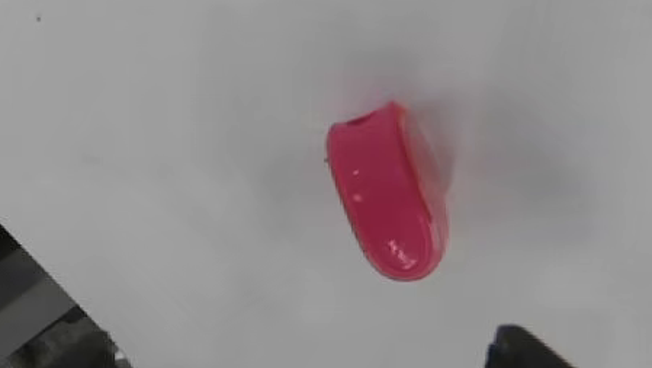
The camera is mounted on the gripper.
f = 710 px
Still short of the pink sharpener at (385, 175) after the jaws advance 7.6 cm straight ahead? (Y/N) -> N
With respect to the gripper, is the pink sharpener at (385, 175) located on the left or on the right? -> It's right for the pink sharpener at (385, 175).
